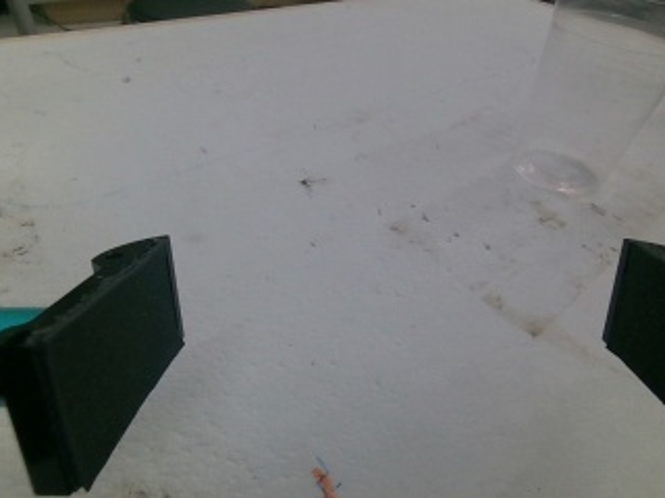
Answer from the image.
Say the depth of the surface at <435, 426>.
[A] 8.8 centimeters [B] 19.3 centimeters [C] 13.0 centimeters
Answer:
C
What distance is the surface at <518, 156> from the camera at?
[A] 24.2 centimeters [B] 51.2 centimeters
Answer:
A
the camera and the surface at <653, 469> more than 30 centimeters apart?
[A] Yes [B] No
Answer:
B
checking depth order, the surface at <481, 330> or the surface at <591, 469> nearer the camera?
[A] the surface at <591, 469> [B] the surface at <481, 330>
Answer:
A
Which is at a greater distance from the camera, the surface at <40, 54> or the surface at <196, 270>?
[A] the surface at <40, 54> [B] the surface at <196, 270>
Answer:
A
